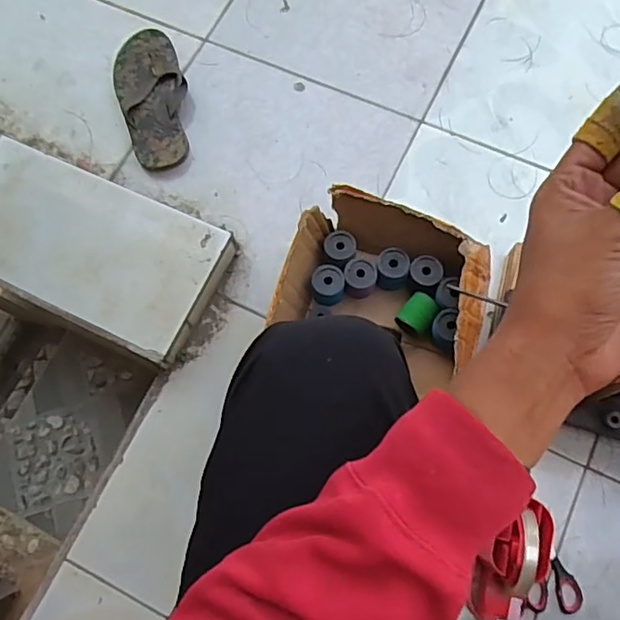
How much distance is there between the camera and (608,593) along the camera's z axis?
69.6cm

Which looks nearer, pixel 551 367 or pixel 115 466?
pixel 551 367

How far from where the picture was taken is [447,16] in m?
0.98

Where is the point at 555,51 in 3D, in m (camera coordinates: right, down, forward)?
(0.411, -0.432, 0.952)

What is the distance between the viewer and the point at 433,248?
2.514 feet

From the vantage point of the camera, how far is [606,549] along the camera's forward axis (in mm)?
713

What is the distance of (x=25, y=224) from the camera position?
2.761 feet

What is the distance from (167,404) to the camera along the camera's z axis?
78.5cm

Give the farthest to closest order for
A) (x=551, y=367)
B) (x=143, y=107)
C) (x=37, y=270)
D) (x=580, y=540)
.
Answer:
1. (x=143, y=107)
2. (x=37, y=270)
3. (x=580, y=540)
4. (x=551, y=367)

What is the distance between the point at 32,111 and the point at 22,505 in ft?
2.13

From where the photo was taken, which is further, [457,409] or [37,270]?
[37,270]

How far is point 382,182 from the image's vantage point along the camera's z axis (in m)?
0.88

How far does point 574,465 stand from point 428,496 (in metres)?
0.55

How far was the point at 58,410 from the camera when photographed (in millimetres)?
953

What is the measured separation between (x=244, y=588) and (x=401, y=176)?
2.321 feet

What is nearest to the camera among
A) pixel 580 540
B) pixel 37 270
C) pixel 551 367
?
pixel 551 367

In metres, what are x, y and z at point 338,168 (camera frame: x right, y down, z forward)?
(0.044, -0.222, 0.893)

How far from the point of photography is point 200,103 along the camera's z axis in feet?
3.10

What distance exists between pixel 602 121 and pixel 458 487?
212mm

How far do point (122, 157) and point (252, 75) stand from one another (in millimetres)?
256

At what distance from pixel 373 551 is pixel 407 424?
2.71 inches

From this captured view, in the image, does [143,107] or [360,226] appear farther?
[143,107]

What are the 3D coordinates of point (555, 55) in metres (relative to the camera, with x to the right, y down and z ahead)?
(0.410, -0.425, 0.949)
